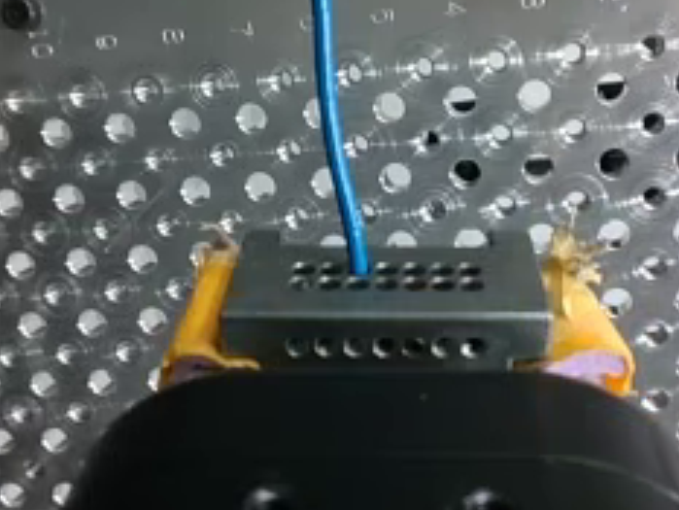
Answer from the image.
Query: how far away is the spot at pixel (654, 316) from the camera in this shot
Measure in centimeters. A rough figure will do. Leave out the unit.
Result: 24
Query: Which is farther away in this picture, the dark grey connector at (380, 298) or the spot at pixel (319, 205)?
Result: spot at pixel (319, 205)
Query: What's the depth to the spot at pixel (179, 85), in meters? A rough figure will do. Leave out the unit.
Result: 0.25
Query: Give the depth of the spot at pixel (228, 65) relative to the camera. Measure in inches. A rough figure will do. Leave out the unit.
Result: 10
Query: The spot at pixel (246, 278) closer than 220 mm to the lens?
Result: yes
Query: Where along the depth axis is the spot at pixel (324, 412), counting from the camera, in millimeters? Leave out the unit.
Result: 83
